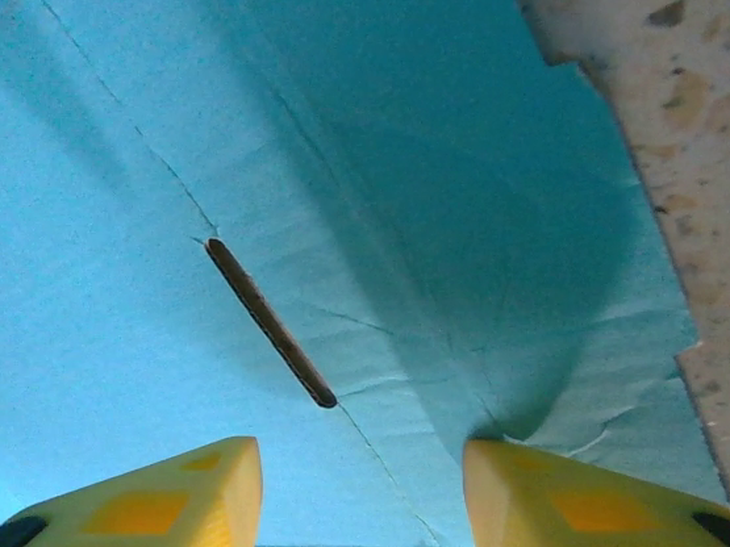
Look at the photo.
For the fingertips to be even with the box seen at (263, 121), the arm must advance 0.7 cm.
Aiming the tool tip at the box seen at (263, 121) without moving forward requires 1.5 cm left and 5.9 cm up.
